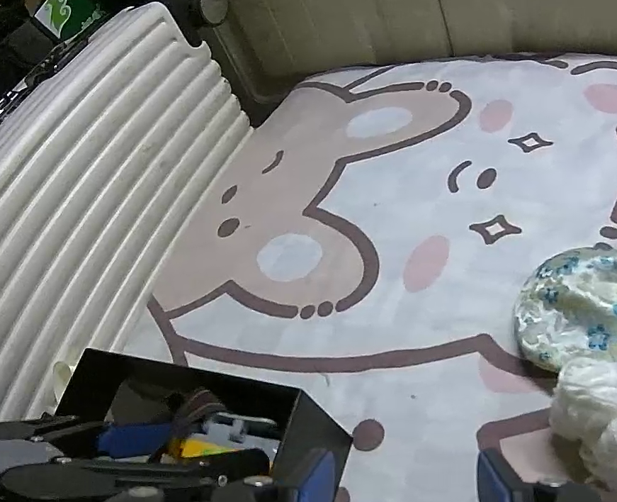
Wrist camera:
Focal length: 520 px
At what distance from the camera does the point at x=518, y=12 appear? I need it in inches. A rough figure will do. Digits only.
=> 18
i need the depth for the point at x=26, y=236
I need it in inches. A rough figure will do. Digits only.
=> 15
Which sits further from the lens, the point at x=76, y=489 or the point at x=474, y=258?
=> point at x=474, y=258
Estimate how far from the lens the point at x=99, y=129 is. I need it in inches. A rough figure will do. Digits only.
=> 17
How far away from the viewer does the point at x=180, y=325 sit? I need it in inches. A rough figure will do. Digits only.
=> 17
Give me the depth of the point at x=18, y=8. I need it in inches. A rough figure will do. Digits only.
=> 21
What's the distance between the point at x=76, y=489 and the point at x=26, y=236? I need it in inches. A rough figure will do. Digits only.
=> 11
